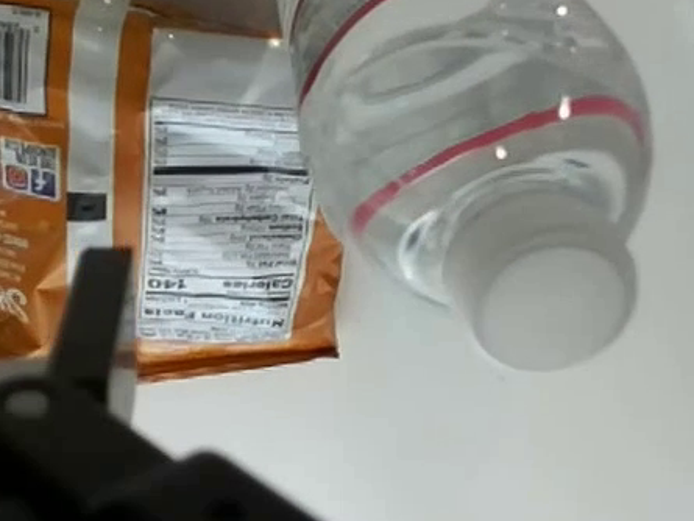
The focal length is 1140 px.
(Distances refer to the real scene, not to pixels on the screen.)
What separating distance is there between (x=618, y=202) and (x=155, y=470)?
12.6cm

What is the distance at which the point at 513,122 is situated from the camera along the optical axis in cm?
19.6

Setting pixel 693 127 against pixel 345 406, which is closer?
pixel 693 127

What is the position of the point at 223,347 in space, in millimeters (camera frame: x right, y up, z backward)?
(-43, -30, -394)

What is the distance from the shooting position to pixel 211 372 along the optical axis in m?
0.406

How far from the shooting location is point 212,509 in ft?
0.305

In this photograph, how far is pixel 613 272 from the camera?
177mm

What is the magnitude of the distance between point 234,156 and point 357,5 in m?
0.129

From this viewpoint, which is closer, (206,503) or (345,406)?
(206,503)

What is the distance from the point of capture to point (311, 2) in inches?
9.66

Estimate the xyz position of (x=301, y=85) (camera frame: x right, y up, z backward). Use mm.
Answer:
(-9, 36, -230)

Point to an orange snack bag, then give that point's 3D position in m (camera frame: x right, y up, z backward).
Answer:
(145,167), at (-0.061, 0.028, -0.339)

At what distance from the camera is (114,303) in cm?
13.7

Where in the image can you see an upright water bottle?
[468, 72]

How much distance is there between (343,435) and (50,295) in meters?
0.149

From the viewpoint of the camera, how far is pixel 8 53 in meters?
0.323

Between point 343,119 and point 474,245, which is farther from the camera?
point 343,119

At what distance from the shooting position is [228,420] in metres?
0.451

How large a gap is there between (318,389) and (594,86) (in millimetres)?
262
